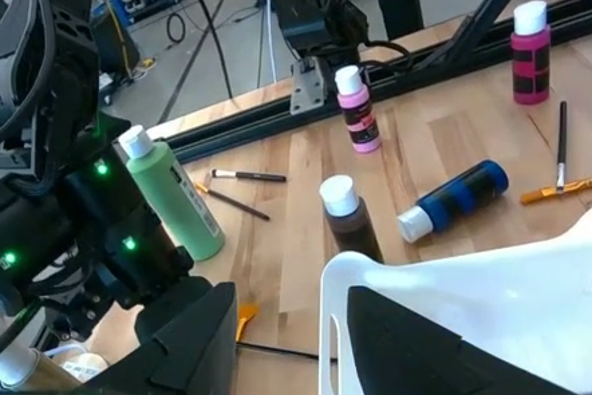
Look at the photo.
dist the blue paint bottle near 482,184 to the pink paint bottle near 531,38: 6.7 inches
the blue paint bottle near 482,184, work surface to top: 1.3 inches
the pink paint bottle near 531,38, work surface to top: 3.7 inches
